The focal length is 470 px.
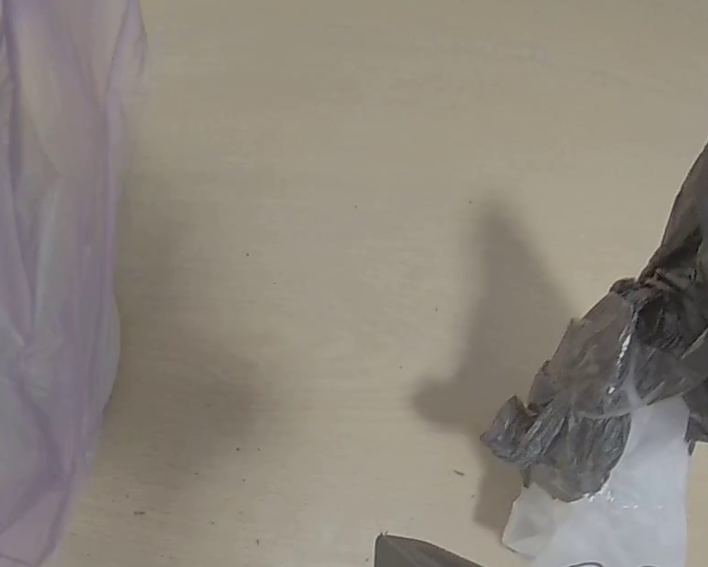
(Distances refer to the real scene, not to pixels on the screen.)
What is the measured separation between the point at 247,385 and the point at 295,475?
0.056m

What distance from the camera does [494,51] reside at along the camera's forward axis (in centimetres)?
39.2

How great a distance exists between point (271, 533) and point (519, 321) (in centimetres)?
18.8

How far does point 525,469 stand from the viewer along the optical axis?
22.7cm

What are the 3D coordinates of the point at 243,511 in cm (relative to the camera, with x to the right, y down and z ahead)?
(-5.1, 12.0, 22.8)

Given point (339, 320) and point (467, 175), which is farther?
point (467, 175)

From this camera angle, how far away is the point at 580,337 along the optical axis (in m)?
0.211

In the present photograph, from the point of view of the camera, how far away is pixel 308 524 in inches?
9.15

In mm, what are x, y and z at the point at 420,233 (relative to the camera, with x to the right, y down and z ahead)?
(42, -31, 310)

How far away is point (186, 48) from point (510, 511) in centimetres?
39.3

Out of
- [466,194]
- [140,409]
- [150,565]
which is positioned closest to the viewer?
[150,565]

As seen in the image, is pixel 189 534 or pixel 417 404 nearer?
pixel 189 534

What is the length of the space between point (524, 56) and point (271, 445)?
365 millimetres

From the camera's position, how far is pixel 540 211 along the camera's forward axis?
13.08 inches

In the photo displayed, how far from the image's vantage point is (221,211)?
29.4cm

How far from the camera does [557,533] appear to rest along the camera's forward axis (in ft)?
0.694

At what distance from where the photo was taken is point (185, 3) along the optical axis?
1.221 feet

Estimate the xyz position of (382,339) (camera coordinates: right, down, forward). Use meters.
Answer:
(0.017, 0.032, 0.279)

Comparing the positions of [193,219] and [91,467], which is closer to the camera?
[91,467]

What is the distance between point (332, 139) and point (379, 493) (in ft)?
0.742

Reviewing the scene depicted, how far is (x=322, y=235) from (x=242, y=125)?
10.3 centimetres

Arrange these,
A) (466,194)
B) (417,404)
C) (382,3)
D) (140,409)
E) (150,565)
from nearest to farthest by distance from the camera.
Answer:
(150,565) < (140,409) < (417,404) < (466,194) < (382,3)

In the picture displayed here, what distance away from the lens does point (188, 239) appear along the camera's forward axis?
283mm
